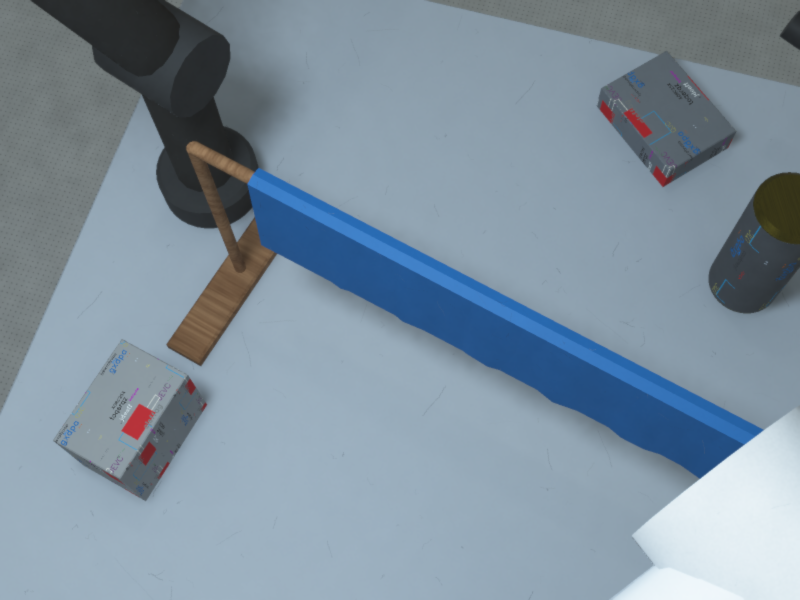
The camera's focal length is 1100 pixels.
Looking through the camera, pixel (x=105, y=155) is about 73.7 in away.
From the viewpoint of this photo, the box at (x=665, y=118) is 34.4 in away.
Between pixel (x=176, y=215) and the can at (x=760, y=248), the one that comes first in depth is the can at (x=760, y=248).
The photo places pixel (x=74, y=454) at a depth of 29.5 in.
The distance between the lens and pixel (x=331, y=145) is 35.6 in.
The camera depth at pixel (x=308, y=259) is 28.1 in.
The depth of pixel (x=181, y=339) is 32.7 in.
